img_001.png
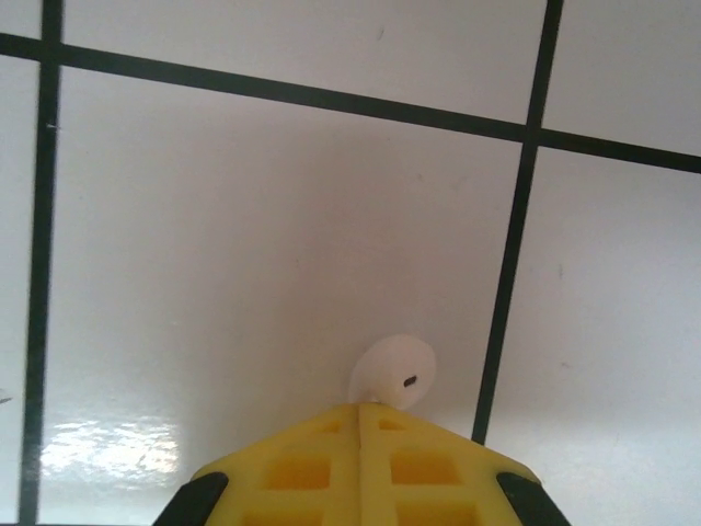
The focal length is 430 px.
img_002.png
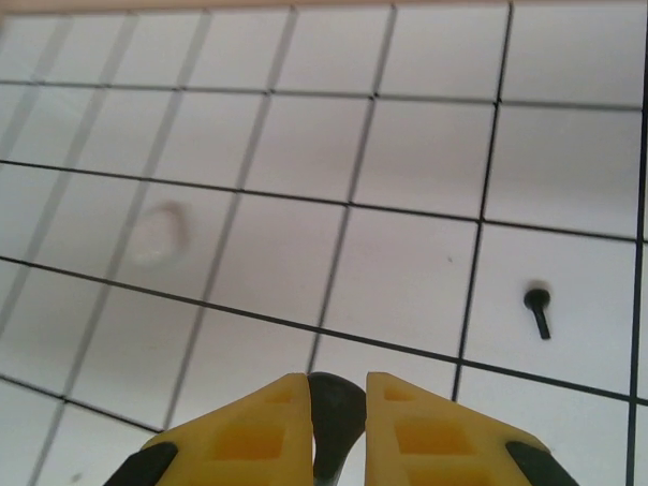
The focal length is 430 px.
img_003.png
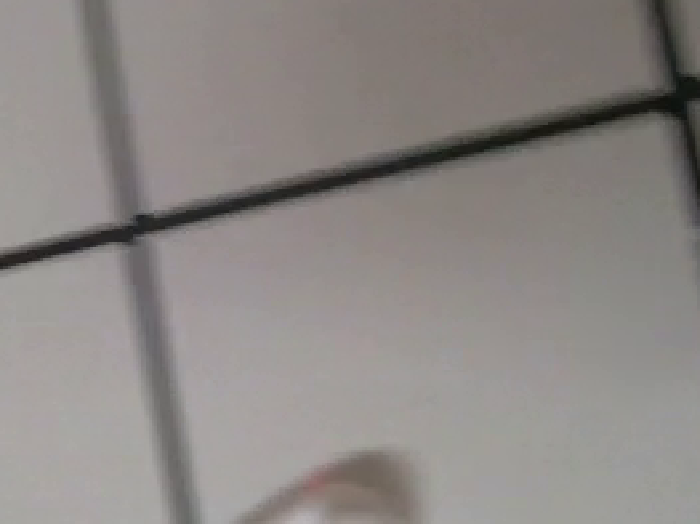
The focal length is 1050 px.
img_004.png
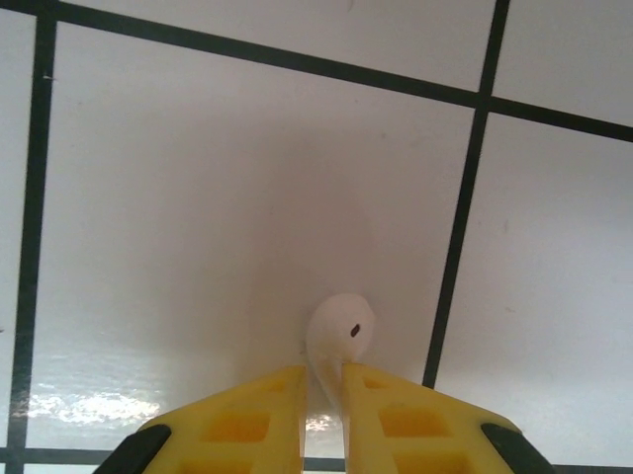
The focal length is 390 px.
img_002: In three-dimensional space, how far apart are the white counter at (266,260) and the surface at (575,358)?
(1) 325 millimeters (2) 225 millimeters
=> (2)
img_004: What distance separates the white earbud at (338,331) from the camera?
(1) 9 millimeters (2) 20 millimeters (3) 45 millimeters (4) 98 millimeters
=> (4)
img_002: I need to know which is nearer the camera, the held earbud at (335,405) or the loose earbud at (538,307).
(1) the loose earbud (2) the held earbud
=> (2)
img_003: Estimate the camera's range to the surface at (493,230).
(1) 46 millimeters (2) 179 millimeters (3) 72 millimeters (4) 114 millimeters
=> (2)
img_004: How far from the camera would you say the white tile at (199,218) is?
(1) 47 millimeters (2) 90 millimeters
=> (2)
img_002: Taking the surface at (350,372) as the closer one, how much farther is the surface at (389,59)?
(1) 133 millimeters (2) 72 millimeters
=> (2)
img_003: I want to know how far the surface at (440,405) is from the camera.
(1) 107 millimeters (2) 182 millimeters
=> (2)
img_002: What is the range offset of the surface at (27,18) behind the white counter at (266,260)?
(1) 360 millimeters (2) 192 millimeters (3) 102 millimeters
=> (2)
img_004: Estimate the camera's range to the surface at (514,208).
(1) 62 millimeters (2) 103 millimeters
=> (2)
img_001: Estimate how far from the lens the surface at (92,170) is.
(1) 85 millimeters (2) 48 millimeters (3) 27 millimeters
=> (1)
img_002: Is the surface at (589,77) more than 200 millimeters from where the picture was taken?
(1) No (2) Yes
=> (2)
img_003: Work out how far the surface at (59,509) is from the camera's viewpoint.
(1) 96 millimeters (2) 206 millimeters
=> (2)
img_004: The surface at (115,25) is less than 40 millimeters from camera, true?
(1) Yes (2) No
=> (2)
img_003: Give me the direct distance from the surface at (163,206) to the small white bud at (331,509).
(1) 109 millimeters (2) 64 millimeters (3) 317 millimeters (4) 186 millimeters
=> (2)
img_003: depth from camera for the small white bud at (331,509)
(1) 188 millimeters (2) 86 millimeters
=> (1)
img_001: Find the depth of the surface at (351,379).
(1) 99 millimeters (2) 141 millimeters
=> (1)
